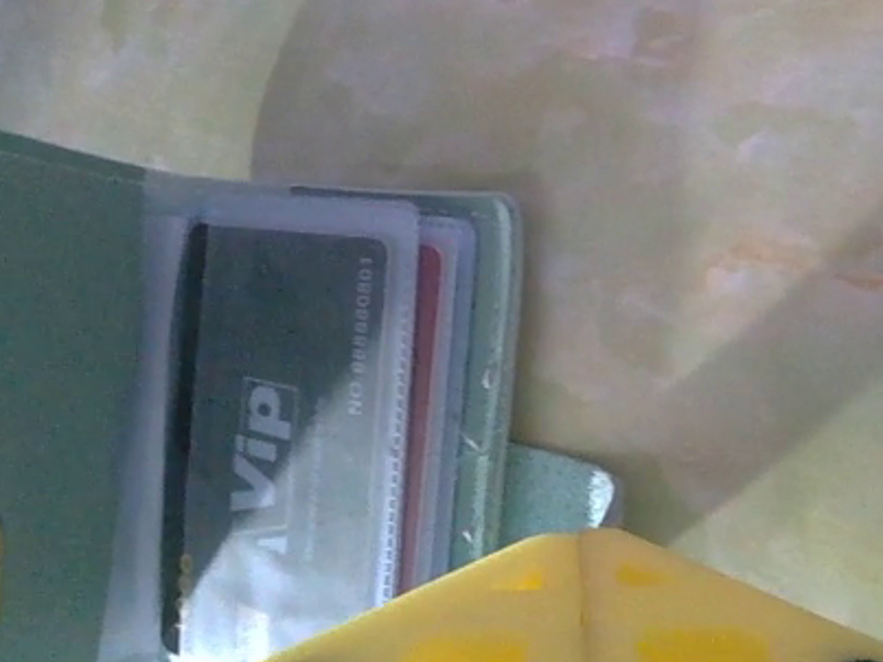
Query: Is the black VIP card near (274, 417) to the gripper's left or to its right?
Result: left
Query: Describe the move, relative to the hand, that would put the fingertips at the open card holder near (14, 371). Roughly is fine.
Result: 8 centimetres left; 0 centimetres up; 4 centimetres forward
Query: How far must you still advance to be level with the black VIP card near (274, 417)? Roughly is fine.
Result: ~5 centimetres
